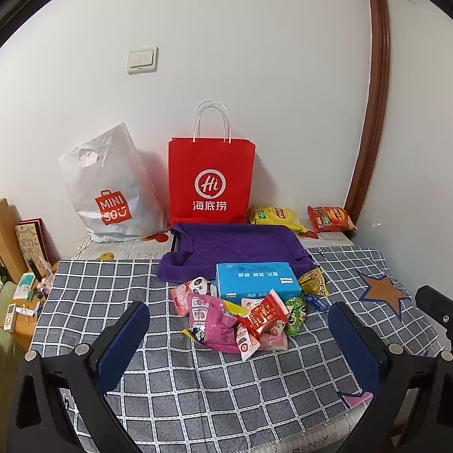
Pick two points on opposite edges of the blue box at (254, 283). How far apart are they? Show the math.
Actual size ≈ 15.9 cm
Edge pixels: (215, 284), (298, 282)
Size in the image = √((298 - 215)² + (284 - 282)²) = 83 px
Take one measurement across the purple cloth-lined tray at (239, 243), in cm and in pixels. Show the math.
Actual size ≈ 34.9 cm
Edge pixels: (165, 254), (305, 249)
Size in the image = √((305 - 165)² + (254 - 249)²) = 140 px
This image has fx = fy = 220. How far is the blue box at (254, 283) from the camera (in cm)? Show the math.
Depth = focal length · actual size / size in the image = 220 · 15.9 / 83 = 42.1 cm
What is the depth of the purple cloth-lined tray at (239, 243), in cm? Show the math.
Depth = focal length · actual size / size in the image = 220 · 34.9 / 140 = 54.8 cm
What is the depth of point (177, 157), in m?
0.51
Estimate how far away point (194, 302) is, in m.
0.33
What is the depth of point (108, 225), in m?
0.52
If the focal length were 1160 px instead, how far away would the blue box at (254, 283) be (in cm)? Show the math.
Depth = focal length · actual size / size in the image = 1160 · 15.9 / 83 = 222.2 cm
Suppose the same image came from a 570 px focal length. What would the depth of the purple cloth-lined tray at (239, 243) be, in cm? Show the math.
Depth = focal length · actual size / size in the image = 570 · 34.9 / 140 = 142.1 cm
